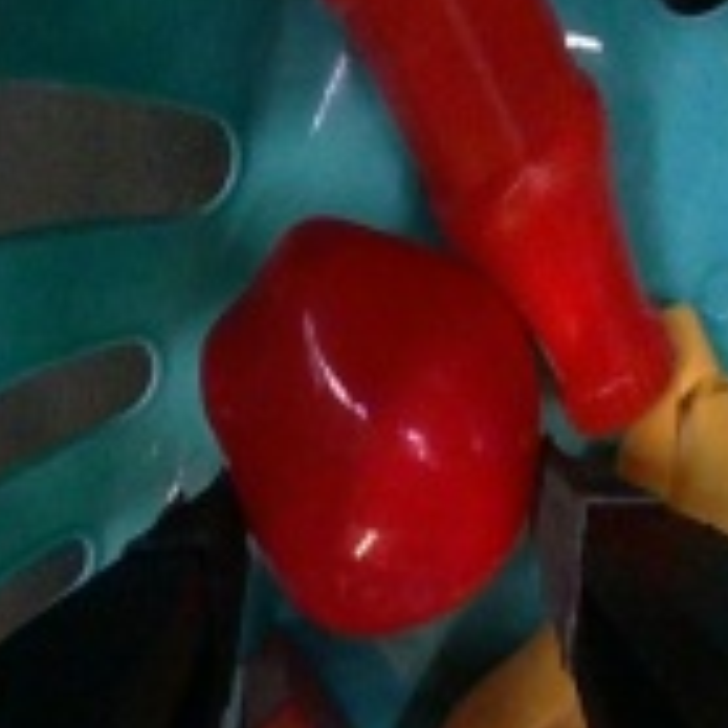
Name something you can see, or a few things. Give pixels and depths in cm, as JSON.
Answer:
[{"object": "orange carrot", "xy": [515, 133], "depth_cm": 12.4}]

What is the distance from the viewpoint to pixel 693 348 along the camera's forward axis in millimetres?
148

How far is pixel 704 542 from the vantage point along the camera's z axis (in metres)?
0.103

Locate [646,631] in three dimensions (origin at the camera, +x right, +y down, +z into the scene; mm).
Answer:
(34, 24, 98)

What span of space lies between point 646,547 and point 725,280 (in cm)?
6.7

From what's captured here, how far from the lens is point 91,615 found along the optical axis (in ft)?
0.309

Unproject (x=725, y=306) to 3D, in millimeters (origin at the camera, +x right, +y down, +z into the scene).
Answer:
(68, -8, 156)

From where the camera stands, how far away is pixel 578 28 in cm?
14.4

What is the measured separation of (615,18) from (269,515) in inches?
3.40

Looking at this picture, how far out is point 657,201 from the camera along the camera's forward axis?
0.498 ft

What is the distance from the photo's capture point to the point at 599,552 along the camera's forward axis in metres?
0.111

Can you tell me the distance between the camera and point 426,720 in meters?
0.176

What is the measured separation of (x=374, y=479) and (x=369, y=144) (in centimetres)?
5.2

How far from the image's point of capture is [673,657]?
9.2 centimetres
